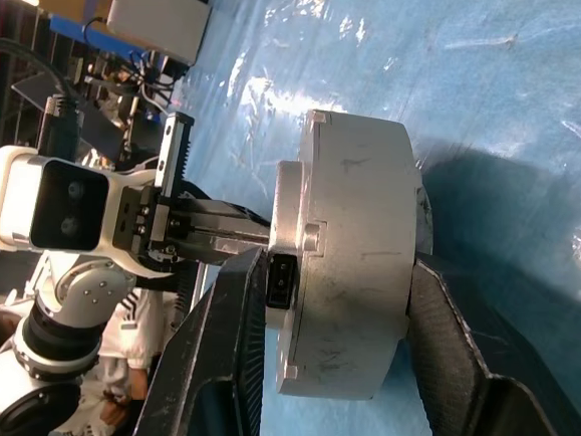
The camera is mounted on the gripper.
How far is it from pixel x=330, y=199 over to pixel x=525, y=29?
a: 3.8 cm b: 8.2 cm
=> b: 8.2 cm
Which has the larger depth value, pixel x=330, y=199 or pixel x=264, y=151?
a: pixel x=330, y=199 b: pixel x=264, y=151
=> b: pixel x=264, y=151
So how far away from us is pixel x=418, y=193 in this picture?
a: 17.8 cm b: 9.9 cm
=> b: 9.9 cm
